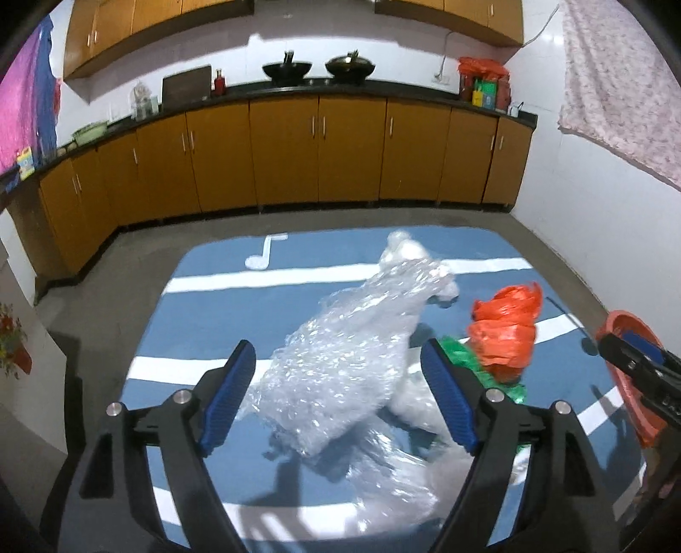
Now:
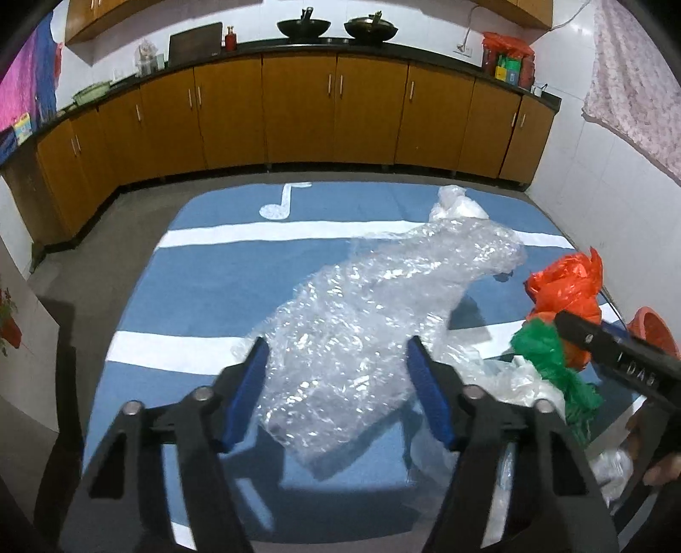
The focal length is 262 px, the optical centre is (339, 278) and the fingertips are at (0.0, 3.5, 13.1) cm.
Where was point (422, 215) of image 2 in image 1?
[375, 258]
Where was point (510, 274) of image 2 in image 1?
[452, 302]
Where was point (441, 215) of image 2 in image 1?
[387, 258]
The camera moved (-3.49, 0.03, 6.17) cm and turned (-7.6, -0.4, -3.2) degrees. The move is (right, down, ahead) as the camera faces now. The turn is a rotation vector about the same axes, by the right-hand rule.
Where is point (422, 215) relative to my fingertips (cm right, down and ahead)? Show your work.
Same point in image 1: (375, 258)
Lens distortion: too large to triangulate
Estimated depth ≈ 28.3 cm
Right of the camera ≈ 9.4 cm
Down from the camera ≈ -7.1 cm
From the fingertips = (right, down, depth) − fingertips = (9.4, -7.1, 28.3) − (0.0, 3.5, 13.1) = (9.4, -10.6, 15.2) cm
Between the fingers? no
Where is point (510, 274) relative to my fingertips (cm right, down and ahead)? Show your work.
Same point in image 1: (452, 302)
Lens distortion: too large to triangulate
Estimated depth ≈ 22.4 cm
Right of the camera ≈ 17.3 cm
Down from the camera ≈ -0.4 cm
From the fingertips = (right, down, depth) − fingertips = (17.3, -0.4, 22.4) − (0.0, 3.5, 13.1) = (17.3, -3.9, 9.3) cm
Between the fingers? no
